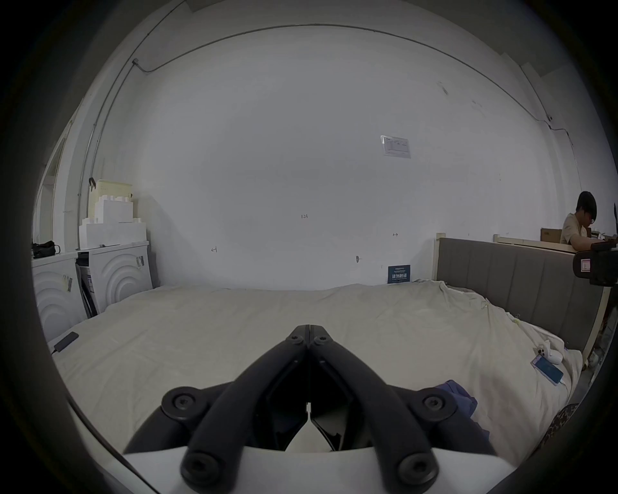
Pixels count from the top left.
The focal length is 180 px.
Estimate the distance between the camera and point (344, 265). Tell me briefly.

Point (344, 265) is at a depth of 1.167 meters.

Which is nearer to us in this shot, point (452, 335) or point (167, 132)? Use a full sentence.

Comparing point (452, 335) and point (167, 132), the smaller distance from the camera belongs to point (452, 335).

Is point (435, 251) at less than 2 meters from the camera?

yes

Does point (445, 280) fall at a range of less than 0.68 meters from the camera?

no

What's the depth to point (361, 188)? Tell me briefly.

The scene depth at point (361, 188) is 1.120 meters.

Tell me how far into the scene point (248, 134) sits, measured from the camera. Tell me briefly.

Point (248, 134) appears at a camera distance of 1.085 meters.

